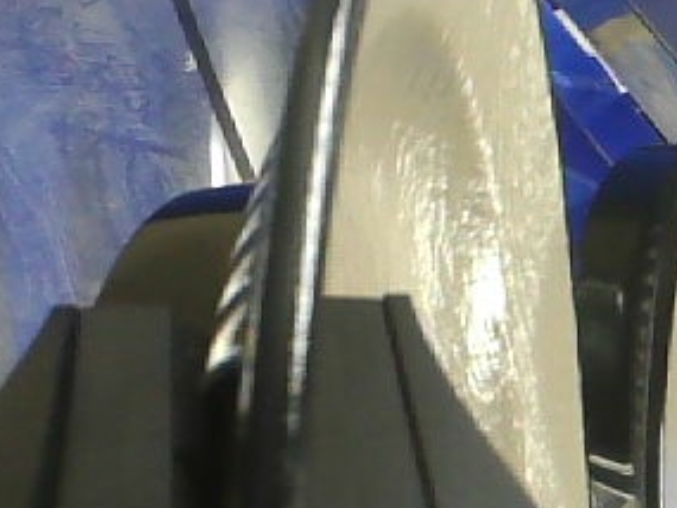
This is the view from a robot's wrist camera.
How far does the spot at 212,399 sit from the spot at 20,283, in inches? 12.4 inches
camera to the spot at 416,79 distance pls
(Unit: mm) 197 millimetres
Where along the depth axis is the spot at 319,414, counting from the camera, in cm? 9.7 centimetres
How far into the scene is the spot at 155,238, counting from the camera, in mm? 169 millimetres
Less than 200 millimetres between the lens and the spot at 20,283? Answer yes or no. no
